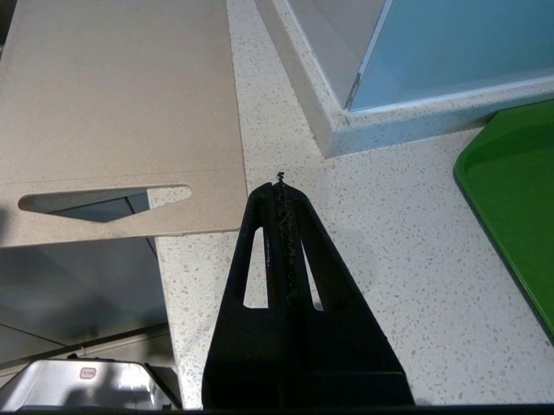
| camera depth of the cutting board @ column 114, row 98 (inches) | 15 |
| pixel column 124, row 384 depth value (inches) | 30 |
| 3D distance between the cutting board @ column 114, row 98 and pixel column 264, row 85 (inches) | 6 |
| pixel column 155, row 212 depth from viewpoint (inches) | 12 |
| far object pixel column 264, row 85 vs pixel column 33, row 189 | pixel column 264, row 85 |
